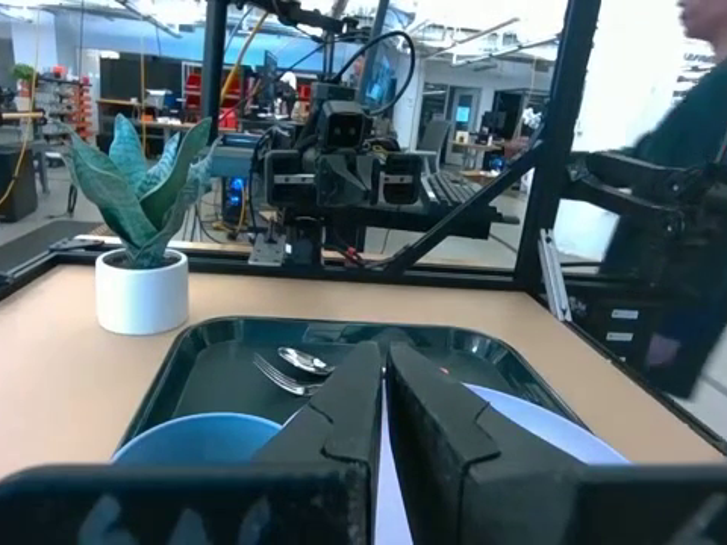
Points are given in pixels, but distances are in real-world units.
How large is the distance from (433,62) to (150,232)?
12.689 ft

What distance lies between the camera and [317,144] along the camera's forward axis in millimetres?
604

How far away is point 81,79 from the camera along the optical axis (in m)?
3.77

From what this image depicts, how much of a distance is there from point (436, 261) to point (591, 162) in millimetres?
288

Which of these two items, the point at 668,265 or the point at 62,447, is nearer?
the point at 62,447

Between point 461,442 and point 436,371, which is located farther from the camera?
point 436,371

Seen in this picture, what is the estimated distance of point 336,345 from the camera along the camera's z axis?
1.752ft

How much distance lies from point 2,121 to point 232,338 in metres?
4.15

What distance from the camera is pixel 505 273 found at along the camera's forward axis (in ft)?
2.71

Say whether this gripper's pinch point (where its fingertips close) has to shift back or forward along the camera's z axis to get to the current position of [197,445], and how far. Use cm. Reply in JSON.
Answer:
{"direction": "forward", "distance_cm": 10.9}

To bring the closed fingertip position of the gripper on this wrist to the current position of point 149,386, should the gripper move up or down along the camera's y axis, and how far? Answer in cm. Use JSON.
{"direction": "down", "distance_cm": 8.0}

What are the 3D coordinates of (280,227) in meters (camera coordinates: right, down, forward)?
(-0.135, -0.072, 0.791)

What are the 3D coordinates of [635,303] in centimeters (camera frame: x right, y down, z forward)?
(43.6, 5.0, 80.6)

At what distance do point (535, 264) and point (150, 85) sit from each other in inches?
157.96

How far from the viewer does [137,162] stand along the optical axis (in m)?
0.49

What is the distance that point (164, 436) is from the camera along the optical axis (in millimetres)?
210

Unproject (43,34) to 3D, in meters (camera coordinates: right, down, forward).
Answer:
(-2.549, -1.898, 3.751)

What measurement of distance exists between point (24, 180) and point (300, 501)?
4.55 m

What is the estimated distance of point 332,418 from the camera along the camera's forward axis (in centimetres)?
6.9

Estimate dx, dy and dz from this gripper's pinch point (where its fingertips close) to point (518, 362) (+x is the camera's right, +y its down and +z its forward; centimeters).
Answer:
(15.2, 7.1, 39.5)

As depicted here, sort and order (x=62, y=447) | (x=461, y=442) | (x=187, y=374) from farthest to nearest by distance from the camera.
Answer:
(x=187, y=374)
(x=62, y=447)
(x=461, y=442)

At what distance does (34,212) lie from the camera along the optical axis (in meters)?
3.88

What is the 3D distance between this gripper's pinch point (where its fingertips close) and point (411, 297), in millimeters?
604

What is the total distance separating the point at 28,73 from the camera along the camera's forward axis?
3680mm

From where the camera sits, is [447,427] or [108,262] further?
[108,262]

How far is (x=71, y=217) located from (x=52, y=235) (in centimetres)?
54.0

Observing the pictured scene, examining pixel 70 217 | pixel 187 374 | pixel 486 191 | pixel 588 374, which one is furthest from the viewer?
pixel 70 217
